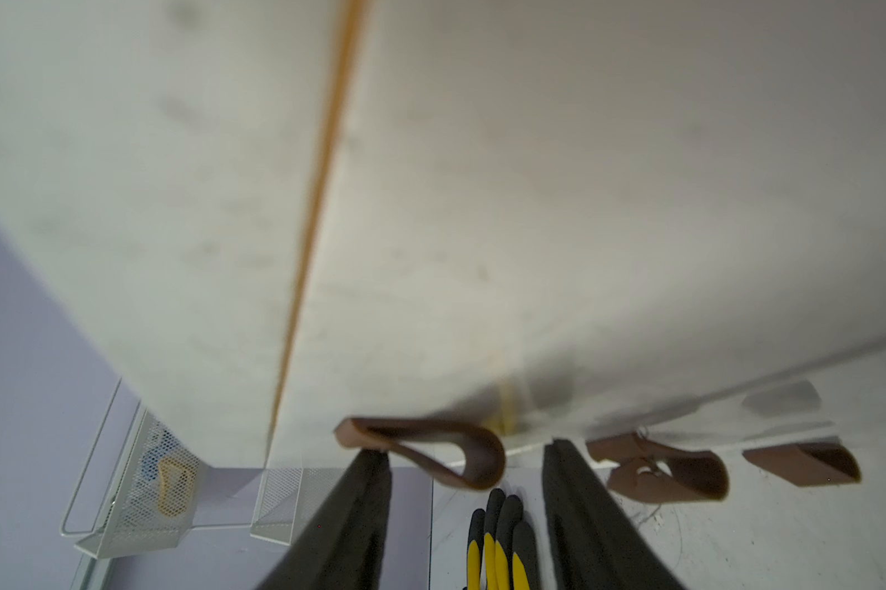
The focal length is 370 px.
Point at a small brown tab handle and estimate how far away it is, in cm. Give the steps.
Position in the image: (360, 433)
Endpoints: (348, 418), (504, 469)
Span in the image = sqrt((504 - 348)**2 + (469 - 418)**2) = 164 px
Actual span ~ 4.2 cm
Distance from the camera = focal length * actual span / span in the image = 370 * 4.2 / 164 = 9.5 cm
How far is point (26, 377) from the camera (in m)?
0.49
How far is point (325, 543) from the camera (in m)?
0.06
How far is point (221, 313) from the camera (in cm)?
5.3
